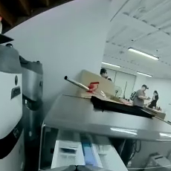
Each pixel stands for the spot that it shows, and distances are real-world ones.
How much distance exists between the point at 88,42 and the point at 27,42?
0.867 meters

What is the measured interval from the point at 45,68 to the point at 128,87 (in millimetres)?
4540

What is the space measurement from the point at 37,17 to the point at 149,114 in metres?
1.734

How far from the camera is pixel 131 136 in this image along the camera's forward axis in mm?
255

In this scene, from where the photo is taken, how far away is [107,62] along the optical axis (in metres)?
4.864

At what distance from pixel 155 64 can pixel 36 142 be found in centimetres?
519.3

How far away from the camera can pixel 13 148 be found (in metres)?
0.463

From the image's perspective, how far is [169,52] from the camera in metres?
3.268

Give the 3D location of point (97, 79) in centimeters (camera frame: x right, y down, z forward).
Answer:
(17.8, -8.3, 165.3)

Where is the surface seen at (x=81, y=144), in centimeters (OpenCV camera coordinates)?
(-0.9, 15.2, 26.3)

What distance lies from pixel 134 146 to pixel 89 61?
153.4 cm

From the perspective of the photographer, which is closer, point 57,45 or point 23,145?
point 23,145

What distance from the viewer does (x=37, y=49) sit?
58.73 inches

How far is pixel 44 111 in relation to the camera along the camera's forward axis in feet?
5.275

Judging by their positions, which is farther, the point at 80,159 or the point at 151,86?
the point at 151,86

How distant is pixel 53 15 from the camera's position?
58.15 inches

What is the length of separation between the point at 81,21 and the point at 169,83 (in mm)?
5543

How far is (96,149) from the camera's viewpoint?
0.849ft

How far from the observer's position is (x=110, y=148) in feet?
0.853

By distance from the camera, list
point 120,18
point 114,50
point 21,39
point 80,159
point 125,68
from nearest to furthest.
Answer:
point 80,159 → point 21,39 → point 120,18 → point 114,50 → point 125,68

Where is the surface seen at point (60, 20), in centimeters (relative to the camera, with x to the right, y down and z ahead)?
(-32.9, -92.8, 151.4)

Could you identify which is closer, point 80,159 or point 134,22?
point 80,159

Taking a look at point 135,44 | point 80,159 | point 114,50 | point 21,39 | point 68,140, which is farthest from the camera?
point 114,50
